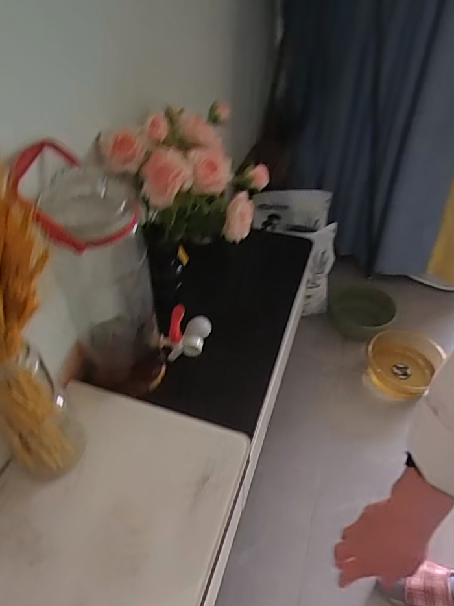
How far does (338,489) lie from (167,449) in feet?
1.859

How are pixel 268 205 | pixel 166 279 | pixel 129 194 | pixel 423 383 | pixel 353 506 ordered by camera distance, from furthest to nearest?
1. pixel 268 205
2. pixel 423 383
3. pixel 353 506
4. pixel 166 279
5. pixel 129 194

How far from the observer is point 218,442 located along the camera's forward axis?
25.33 inches

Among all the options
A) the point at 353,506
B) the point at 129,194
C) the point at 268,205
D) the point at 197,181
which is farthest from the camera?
the point at 268,205

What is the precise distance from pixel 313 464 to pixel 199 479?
54.2cm

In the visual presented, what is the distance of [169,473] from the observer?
61.8cm

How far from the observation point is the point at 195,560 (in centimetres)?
53.4

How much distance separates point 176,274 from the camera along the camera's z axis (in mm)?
863

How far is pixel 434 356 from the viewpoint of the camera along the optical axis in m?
1.189

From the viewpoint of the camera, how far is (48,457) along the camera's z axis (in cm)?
57.4

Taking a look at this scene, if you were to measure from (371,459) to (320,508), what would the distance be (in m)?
0.202

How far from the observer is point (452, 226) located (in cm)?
135.1

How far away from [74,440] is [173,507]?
17.3cm

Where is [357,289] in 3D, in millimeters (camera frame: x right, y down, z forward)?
(422, -43, 1383)

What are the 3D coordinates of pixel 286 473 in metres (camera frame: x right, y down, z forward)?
(0.143, 0.413, 1.036)

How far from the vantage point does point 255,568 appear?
34.56 inches

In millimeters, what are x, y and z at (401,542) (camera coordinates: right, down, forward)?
(183, 250, 449)

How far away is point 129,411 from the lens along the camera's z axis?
67.2cm

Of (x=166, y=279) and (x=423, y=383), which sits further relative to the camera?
(x=423, y=383)

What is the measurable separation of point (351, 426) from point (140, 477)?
2.342 feet

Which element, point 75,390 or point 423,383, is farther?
point 423,383

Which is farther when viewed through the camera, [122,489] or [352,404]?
[352,404]

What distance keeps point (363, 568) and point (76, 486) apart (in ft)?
1.248
